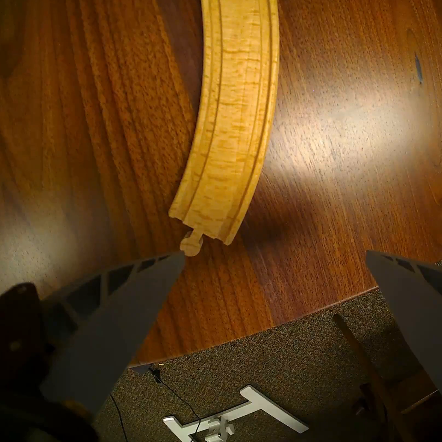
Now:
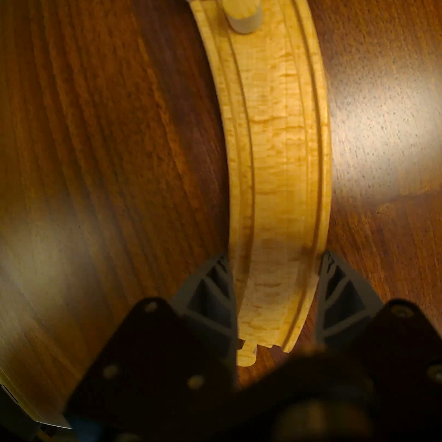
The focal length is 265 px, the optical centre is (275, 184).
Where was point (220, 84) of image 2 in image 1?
[211, 22]
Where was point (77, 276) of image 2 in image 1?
[82, 186]
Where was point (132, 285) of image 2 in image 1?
[132, 190]
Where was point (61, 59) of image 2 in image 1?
[89, 8]
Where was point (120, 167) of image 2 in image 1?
[130, 87]
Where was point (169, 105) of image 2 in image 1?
[171, 41]
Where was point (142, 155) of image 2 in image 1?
[148, 78]
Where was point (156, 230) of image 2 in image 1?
[156, 138]
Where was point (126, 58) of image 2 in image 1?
[141, 8]
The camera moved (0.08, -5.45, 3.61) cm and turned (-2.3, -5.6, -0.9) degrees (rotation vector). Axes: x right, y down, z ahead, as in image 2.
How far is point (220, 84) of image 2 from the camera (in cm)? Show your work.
Match in image 1: (211, 22)
Lens distortion: too large to triangulate
Depth ≈ 9.5 cm
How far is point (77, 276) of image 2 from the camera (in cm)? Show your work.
Match in image 1: (82, 186)
Lens distortion: too large to triangulate
Depth ≈ 12.4 cm
